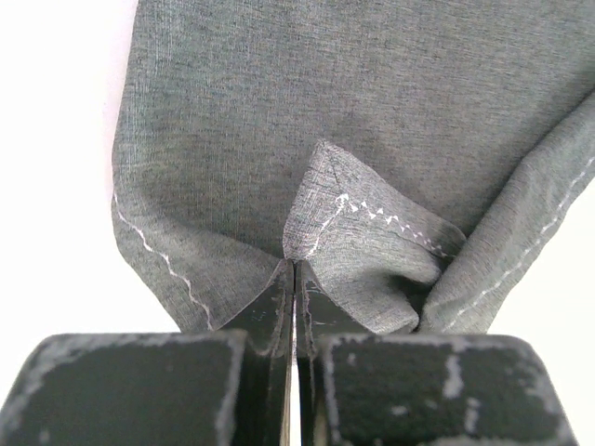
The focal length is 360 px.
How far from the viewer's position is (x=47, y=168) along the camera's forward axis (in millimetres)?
181

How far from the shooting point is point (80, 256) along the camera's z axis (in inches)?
7.73

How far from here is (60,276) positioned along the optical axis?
0.643ft

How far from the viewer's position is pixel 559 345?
34.8 cm

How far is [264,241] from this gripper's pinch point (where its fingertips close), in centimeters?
7.0

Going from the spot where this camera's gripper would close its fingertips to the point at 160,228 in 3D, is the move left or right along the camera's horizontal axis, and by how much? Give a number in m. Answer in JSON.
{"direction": "left", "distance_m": 0.068}

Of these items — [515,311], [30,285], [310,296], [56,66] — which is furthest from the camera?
[515,311]

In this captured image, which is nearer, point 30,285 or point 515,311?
point 30,285

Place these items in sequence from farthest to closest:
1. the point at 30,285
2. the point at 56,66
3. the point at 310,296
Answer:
the point at 30,285, the point at 56,66, the point at 310,296

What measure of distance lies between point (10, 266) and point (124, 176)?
0.278 feet

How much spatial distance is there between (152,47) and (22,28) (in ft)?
0.204

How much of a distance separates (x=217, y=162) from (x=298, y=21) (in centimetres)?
8.9

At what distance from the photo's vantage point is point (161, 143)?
6.89 inches

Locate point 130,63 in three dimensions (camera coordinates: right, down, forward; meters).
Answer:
(-0.075, -0.070, 0.158)

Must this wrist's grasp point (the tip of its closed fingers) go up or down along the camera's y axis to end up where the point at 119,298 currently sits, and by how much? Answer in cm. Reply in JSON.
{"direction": "down", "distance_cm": 2.5}

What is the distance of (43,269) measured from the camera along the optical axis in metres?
0.192

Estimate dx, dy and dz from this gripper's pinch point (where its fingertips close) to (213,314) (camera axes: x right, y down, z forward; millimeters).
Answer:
(-43, 29, 38)

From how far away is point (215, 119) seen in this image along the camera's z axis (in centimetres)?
19.3

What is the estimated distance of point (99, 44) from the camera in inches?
6.81

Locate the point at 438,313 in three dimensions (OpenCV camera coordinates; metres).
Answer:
(0.083, 0.054, 0.217)

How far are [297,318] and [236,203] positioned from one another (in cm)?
13.0

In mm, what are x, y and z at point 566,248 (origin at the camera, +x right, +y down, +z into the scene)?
(234, 22, 314)

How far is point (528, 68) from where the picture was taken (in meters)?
0.251

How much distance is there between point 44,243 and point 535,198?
31.1 cm

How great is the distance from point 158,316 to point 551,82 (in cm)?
31.5

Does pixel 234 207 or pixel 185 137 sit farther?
pixel 234 207

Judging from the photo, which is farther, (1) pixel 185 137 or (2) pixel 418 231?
(2) pixel 418 231
